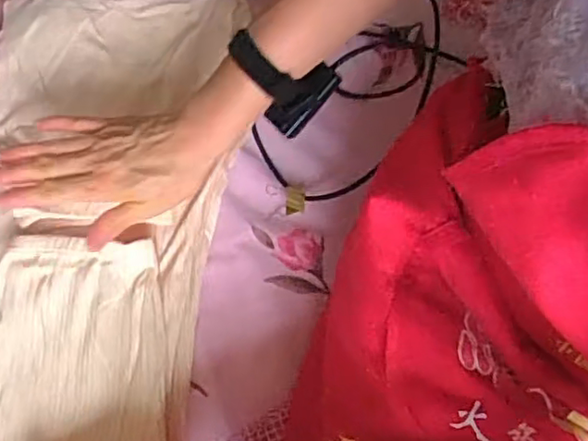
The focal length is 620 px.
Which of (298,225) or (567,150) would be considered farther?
(298,225)

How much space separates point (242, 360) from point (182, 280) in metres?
0.088

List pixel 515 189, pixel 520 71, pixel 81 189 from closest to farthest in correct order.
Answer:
pixel 515 189
pixel 520 71
pixel 81 189

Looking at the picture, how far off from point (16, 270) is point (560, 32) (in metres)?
0.472

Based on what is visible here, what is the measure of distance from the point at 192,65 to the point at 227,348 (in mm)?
286

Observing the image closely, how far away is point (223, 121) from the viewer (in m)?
0.491

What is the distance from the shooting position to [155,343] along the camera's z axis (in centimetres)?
53.4

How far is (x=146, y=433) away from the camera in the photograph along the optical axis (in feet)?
1.608

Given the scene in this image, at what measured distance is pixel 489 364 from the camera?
40.6 cm

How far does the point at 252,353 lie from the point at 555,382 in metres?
0.251

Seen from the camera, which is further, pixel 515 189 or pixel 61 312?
pixel 61 312

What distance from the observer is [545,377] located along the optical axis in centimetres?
40.1

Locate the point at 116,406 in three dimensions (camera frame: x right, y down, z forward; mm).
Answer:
(-145, 151, 508)

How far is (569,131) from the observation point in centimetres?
24.5

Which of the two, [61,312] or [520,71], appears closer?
[520,71]

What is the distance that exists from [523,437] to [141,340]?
0.309 m

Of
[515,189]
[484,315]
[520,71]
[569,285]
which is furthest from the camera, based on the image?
[484,315]

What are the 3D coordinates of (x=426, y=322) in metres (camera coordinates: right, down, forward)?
(0.088, 0.068, 0.421)

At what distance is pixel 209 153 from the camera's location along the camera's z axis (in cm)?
49.8

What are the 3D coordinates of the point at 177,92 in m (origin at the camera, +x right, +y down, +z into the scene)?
(-0.119, -0.131, 0.624)

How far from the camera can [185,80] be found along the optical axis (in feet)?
2.051

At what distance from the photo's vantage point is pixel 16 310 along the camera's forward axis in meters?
0.534

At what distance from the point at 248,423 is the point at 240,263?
137mm
